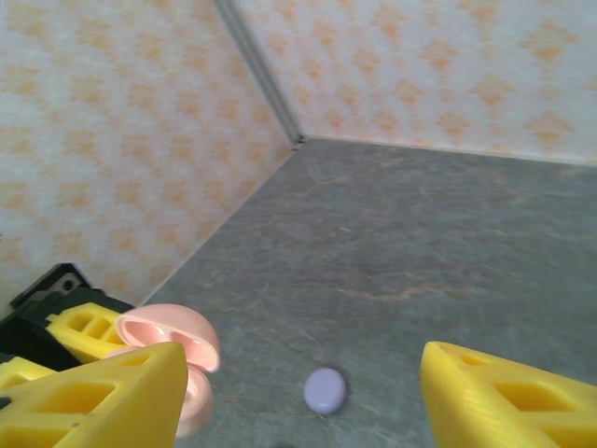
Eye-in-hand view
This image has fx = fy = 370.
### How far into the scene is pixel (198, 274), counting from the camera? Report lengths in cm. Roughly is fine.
Roughly 70 cm.

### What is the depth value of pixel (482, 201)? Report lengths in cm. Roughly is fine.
Roughly 52 cm.

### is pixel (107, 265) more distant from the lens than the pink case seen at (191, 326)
Yep.

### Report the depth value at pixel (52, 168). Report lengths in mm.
Roughly 638 mm.

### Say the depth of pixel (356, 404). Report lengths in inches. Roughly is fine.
Roughly 16 in.

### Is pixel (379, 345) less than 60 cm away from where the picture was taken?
Yep.

